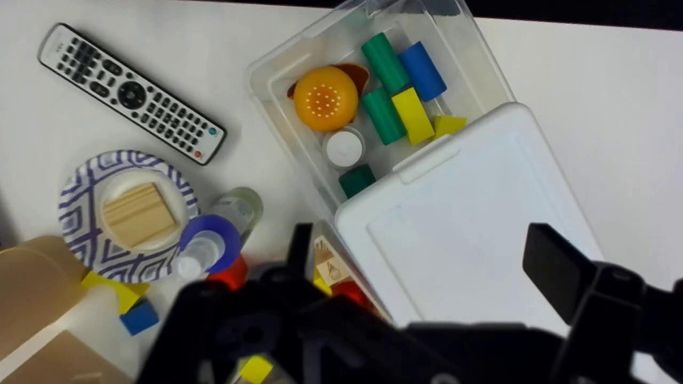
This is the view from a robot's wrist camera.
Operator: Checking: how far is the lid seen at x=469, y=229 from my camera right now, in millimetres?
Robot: 351
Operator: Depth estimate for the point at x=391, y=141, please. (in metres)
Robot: 0.421
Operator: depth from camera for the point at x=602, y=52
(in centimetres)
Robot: 45.2
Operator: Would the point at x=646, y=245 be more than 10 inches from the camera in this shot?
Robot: Yep.
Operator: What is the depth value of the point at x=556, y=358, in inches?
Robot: 3.0
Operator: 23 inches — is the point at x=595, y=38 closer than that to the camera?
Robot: Yep.
